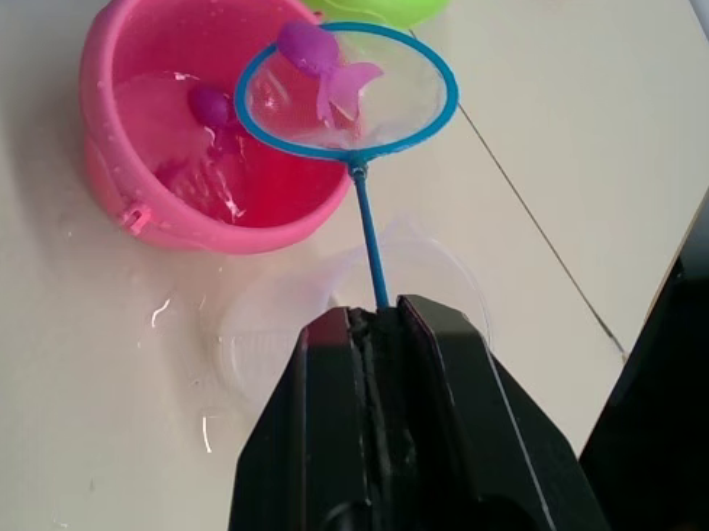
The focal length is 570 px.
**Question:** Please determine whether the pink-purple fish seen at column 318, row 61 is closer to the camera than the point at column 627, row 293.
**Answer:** Yes.

